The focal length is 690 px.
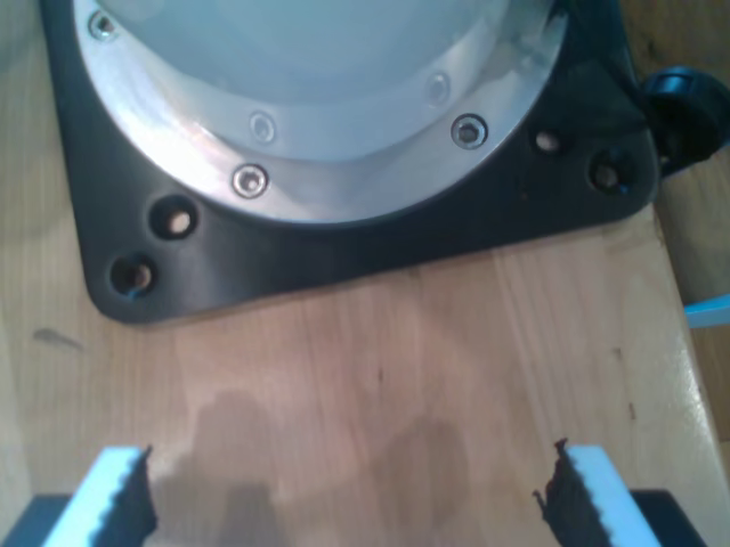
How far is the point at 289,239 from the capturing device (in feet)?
0.535

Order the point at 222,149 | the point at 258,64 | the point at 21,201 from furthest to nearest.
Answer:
the point at 21,201
the point at 222,149
the point at 258,64

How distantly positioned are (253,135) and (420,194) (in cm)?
4.6

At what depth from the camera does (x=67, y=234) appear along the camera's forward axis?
0.180 meters

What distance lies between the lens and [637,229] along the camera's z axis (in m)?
0.172

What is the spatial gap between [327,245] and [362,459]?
0.175 feet

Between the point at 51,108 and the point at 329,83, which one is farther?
the point at 51,108

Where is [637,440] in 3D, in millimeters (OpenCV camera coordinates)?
(65, 39, 168)

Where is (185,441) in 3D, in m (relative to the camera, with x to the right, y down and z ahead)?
(-0.045, 0.040, 0.173)

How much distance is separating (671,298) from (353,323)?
7.8 centimetres

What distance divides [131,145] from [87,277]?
0.113 feet

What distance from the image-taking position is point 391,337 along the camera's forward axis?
0.568ft

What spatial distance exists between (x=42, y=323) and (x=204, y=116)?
3.21 inches

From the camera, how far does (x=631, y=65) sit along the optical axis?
0.554 ft

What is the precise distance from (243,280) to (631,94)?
10.3 cm

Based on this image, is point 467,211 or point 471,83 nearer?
point 471,83

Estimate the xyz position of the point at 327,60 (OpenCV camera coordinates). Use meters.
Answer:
(-0.005, -0.029, 0.094)

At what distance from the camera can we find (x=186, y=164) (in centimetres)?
16.3

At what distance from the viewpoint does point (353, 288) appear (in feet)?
0.574

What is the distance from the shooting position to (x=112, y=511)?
0.108 metres

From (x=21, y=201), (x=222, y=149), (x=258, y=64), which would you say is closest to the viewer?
(x=258, y=64)

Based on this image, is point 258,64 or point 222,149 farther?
point 222,149

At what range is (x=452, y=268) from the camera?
0.572 feet
